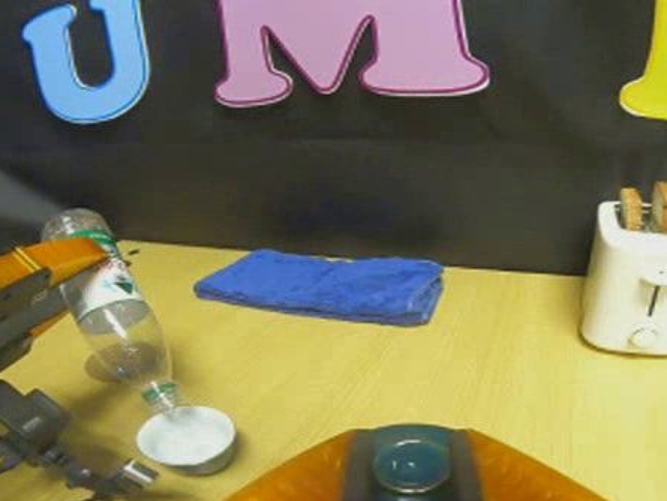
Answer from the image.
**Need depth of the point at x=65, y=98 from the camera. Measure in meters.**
0.707 meters.

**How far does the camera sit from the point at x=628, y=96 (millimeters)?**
431 millimeters.

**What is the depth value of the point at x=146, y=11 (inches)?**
22.2 inches.

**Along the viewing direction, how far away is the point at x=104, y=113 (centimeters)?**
70.7 centimeters.

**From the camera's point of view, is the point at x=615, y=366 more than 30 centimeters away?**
Yes.

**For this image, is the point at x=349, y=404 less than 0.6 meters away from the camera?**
Yes.

